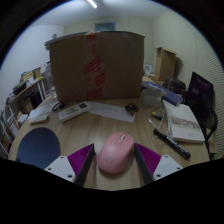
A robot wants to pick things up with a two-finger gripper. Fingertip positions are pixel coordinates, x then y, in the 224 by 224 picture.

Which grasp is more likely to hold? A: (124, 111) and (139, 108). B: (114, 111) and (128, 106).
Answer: A

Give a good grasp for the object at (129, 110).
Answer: [[122, 112], [142, 108]]

